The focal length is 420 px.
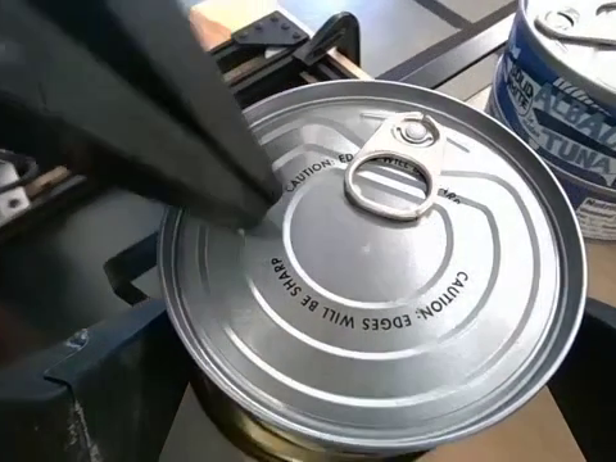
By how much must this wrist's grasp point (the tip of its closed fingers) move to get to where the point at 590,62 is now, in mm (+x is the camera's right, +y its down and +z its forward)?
(61, -64, 1)

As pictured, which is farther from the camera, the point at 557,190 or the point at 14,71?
the point at 557,190

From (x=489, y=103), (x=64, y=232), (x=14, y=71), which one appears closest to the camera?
(x=14, y=71)

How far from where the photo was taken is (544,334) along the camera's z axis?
2.91 inches

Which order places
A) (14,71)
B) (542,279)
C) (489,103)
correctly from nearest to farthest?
1. (14,71)
2. (542,279)
3. (489,103)

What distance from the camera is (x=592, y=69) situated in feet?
0.352

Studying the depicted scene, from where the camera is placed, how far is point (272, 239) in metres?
0.085

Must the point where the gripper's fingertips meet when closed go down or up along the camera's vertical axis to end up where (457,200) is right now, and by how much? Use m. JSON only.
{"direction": "up", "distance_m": 0.025}

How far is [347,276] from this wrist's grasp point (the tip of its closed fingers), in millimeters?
30

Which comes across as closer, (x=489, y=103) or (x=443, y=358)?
(x=443, y=358)

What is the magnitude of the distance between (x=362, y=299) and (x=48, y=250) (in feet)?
1.197

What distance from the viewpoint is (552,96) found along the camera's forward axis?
11.4cm

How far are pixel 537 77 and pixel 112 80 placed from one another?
0.111 meters

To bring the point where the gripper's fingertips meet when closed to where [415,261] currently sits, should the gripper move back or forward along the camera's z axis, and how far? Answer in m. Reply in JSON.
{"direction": "back", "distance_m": 0.026}

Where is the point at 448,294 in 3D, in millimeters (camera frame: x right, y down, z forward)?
(27, 12, 78)

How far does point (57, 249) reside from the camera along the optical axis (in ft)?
1.191

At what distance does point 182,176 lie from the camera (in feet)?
0.228

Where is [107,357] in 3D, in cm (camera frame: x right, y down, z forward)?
(-3.2, 2.0, 6.9)

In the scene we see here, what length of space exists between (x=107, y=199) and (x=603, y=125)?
37.8 centimetres

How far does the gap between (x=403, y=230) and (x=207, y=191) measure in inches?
1.56

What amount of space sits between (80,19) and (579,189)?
136 mm

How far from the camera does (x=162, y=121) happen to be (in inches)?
2.69

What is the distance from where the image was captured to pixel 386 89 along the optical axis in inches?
4.04

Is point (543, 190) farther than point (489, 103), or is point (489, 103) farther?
point (489, 103)

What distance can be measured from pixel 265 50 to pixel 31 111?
0.417 meters

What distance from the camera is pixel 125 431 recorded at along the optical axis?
0.074 metres

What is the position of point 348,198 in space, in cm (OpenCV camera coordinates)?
(0.9, -0.7, 8.9)
